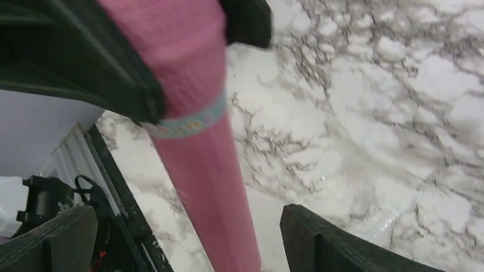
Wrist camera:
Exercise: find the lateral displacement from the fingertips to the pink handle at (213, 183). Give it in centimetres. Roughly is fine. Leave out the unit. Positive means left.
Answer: -1
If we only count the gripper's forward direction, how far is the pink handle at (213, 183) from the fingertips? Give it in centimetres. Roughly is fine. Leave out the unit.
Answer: 1
